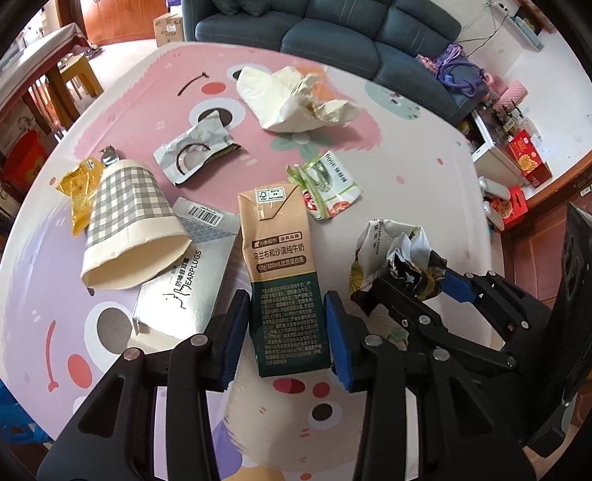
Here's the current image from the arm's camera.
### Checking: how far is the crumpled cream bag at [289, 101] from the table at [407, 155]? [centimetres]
19.2 centimetres

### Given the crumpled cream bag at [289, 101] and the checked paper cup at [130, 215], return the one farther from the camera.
the crumpled cream bag

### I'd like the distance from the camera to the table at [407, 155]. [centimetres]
28.9 centimetres

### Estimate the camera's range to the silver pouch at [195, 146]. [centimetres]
20.7 centimetres

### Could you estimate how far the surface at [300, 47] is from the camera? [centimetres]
102.4 centimetres

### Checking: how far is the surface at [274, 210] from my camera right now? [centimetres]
11.6 centimetres

